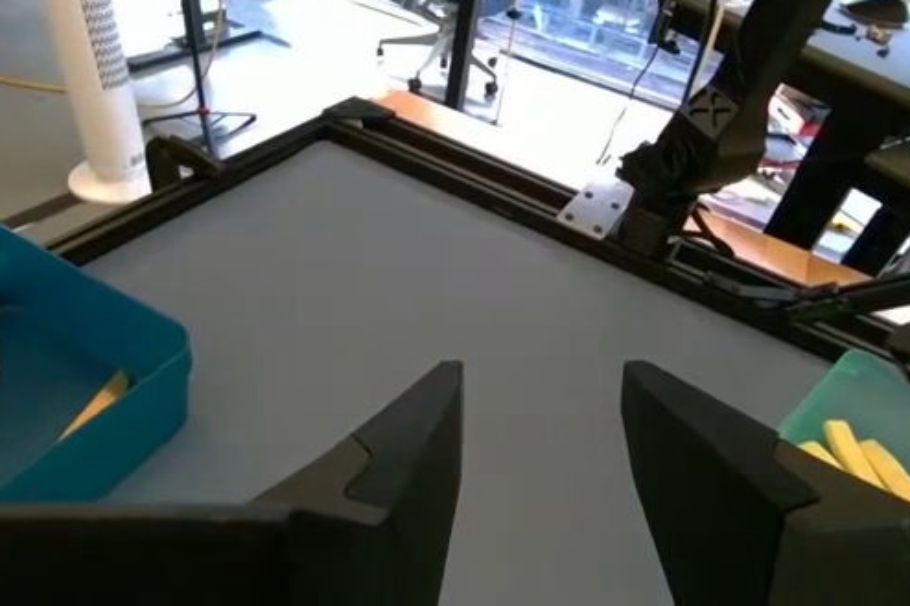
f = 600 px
Prompt: Turning the photo upside down by flipping it top to bottom, on which side would the blue tray at pixel <72, 330> appear, right or left? Format: JSON
Response: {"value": "left"}

Prompt: Hooking the blue tray at pixel <72, 330> and towing it leftward across the picture would take it which way, toward the centre or away from the centre? Format: JSON
Response: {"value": "away from the centre"}

